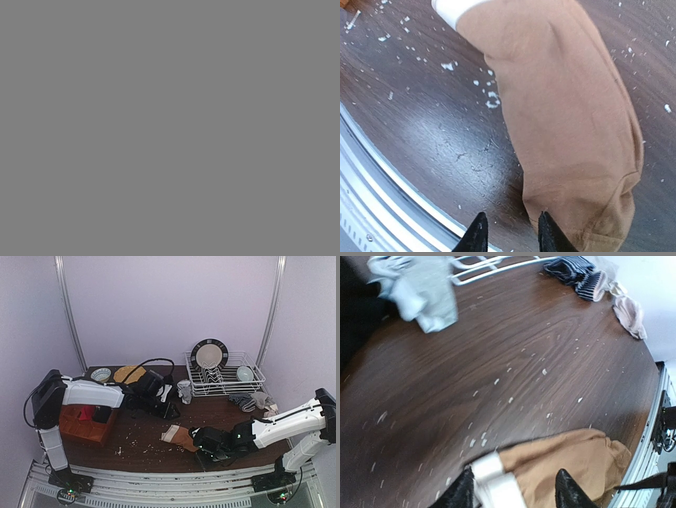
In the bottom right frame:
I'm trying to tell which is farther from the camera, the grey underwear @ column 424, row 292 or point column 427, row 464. point column 427, row 464
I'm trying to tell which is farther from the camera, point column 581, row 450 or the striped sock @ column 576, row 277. the striped sock @ column 576, row 277
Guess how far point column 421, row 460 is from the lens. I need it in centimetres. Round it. approximately 14cm
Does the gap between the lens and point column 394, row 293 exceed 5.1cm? yes
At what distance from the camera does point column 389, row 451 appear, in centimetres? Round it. approximately 13cm
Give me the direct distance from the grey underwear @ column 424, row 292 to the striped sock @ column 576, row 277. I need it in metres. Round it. approximately 0.25m
